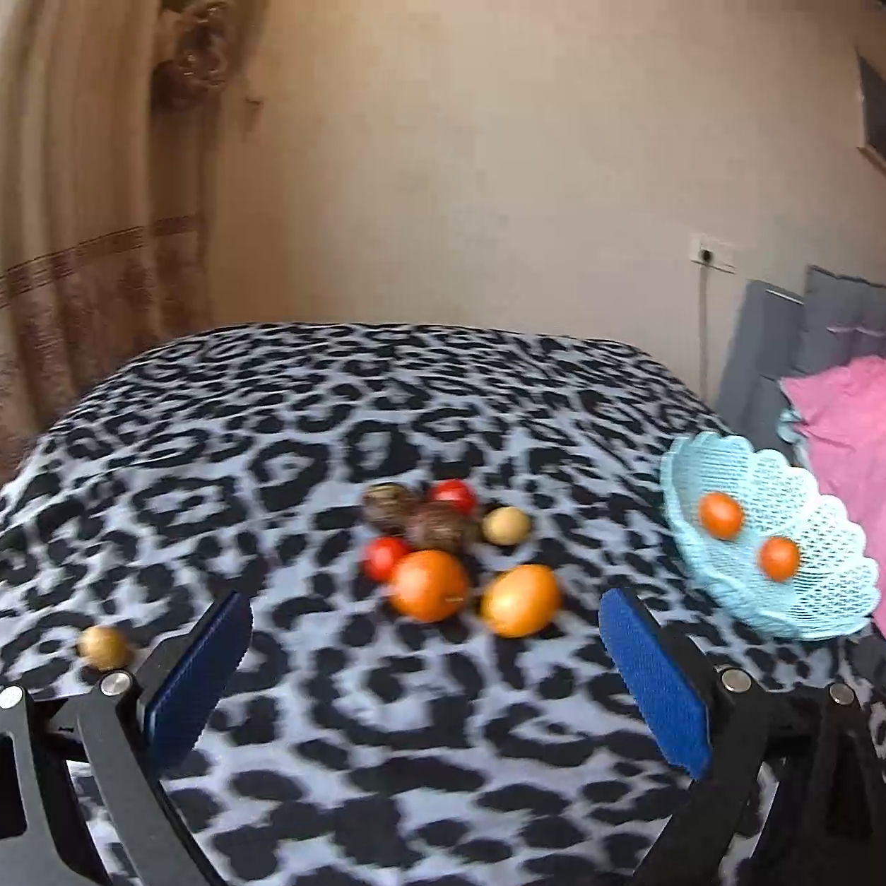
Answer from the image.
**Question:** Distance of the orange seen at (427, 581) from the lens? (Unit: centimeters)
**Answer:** 22.1 cm.

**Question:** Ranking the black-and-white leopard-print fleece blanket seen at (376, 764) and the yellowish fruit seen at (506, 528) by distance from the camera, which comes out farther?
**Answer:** The yellowish fruit lies farther out.

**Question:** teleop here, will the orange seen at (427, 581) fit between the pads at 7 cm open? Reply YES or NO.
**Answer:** YES.

